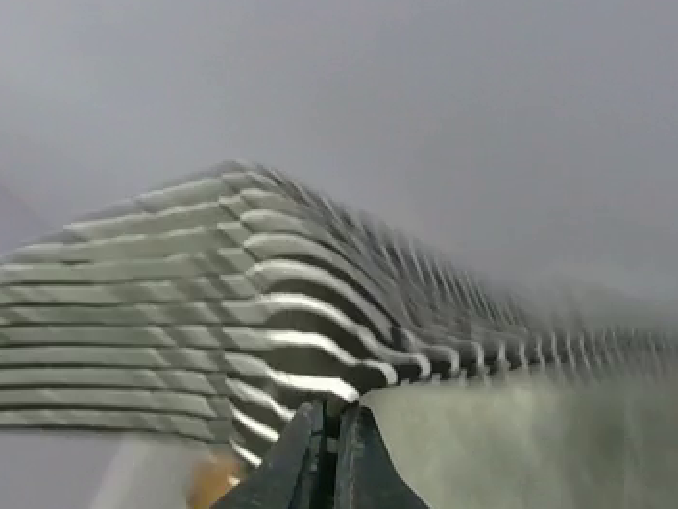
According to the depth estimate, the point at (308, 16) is 514 mm from the camera.
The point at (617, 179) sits 529 mm from the camera.
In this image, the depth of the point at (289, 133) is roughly 621 mm.
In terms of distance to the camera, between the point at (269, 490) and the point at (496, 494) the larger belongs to the point at (496, 494).
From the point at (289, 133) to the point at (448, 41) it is 176 mm.
